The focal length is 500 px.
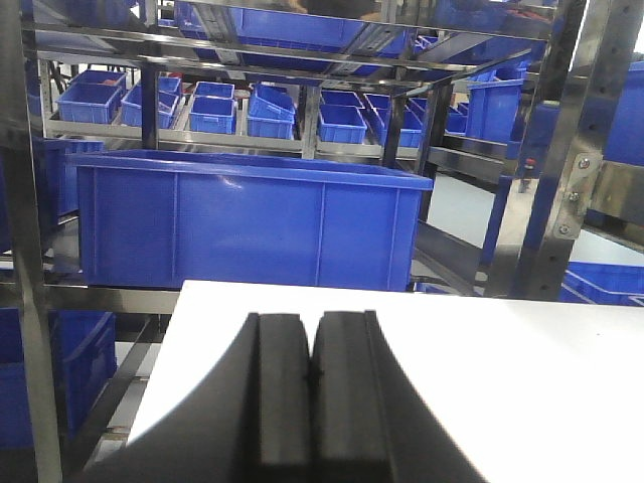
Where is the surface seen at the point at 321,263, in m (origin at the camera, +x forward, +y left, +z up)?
(0.668, -0.016, -0.057)

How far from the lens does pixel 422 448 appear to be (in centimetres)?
7.1

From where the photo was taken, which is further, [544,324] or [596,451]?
[544,324]

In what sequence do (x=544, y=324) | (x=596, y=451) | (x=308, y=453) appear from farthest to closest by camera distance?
(x=544, y=324), (x=596, y=451), (x=308, y=453)

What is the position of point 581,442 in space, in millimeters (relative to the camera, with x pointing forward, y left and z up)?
(388, -210, -171)

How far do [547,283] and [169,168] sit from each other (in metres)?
0.575

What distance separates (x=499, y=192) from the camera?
0.693 m

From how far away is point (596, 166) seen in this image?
68.8 cm

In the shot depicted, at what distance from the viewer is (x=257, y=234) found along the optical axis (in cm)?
64.9

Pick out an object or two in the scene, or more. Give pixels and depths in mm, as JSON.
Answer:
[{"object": "white table", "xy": [503, 382], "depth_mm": 456}]

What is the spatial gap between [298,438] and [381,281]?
615 millimetres

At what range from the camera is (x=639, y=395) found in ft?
1.494

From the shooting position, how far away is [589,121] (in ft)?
2.190

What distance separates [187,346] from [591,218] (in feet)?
1.939

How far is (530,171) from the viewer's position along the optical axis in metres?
0.663

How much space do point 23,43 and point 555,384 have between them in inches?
25.69

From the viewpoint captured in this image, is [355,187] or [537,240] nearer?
[355,187]

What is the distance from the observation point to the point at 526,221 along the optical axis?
68.7cm
